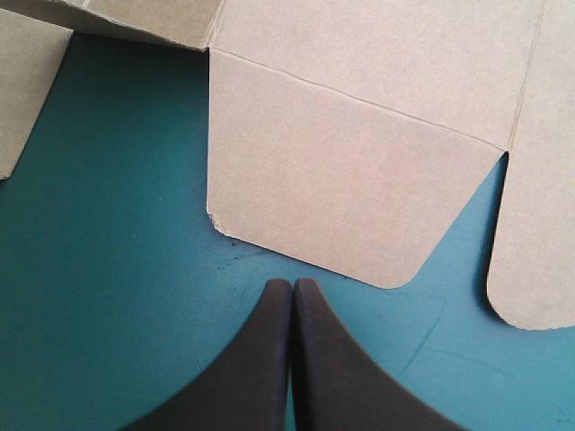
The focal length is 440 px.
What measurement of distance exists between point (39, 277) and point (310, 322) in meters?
0.215

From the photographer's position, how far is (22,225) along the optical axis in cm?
25.5

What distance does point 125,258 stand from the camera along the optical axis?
0.820 ft

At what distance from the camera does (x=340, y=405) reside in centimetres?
6.5

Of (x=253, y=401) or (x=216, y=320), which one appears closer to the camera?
(x=253, y=401)

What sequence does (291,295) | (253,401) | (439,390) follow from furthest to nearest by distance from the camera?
(439,390), (291,295), (253,401)

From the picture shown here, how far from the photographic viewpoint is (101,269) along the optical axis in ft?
0.818

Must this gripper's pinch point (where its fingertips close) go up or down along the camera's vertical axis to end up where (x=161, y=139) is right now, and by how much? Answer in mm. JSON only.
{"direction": "up", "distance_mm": 64}

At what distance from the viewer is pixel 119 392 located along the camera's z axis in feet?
0.783

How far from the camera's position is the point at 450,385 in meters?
0.226

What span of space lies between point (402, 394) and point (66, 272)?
229 mm

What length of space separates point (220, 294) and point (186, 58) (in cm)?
14.1

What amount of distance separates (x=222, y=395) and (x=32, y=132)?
25.2 centimetres

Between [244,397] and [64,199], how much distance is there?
22.9 centimetres

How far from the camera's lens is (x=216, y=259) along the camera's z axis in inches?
9.70

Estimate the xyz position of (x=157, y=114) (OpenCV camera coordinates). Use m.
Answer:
(-0.076, -0.047, 0.263)

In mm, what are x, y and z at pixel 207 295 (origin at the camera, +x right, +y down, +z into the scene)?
(-43, 56, 244)

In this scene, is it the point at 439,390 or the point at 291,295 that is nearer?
the point at 291,295

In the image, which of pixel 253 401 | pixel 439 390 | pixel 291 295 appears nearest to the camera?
pixel 253 401

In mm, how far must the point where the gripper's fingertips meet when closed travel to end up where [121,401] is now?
165

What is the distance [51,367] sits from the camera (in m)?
0.244

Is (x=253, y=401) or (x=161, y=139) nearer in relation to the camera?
(x=253, y=401)

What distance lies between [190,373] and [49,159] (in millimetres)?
148

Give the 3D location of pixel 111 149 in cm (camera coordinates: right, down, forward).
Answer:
(-10.2, -2.6, 26.1)

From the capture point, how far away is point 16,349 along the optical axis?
0.246 meters

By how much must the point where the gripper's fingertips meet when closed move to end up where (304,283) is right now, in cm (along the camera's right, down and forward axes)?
(0.3, -0.9, -0.8)

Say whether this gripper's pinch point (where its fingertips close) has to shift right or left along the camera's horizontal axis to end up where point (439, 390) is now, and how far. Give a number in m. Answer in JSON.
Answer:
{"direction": "right", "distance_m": 0.076}
